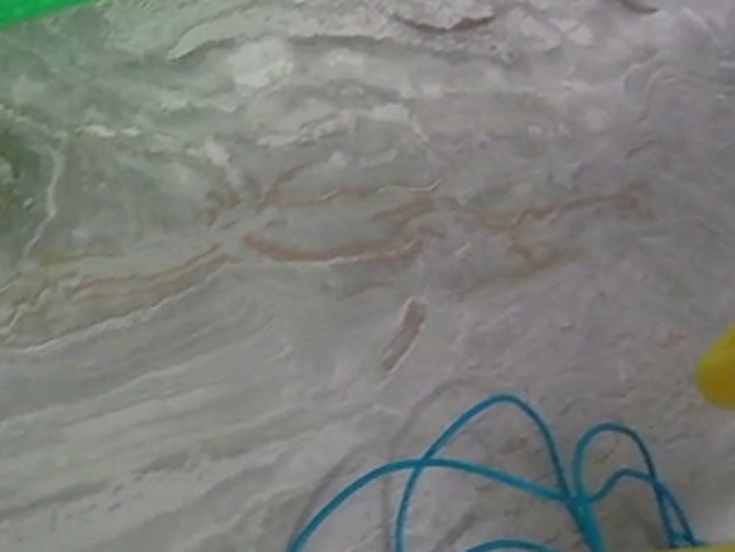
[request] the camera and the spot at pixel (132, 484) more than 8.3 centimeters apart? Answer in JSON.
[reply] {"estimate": true}
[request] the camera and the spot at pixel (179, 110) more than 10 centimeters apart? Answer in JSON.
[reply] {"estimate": true}
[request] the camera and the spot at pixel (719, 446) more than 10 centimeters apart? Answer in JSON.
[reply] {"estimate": true}
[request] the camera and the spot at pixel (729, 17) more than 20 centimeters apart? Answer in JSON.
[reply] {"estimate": true}
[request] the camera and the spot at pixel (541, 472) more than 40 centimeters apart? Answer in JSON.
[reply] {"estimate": false}
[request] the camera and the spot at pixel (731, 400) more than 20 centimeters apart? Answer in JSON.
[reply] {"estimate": true}
